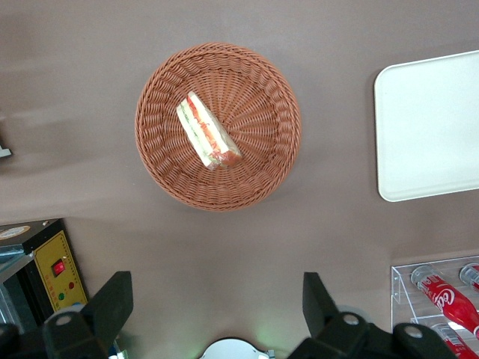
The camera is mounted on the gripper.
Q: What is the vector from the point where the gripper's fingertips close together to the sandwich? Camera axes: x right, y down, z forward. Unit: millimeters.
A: (-42, -131, 301)
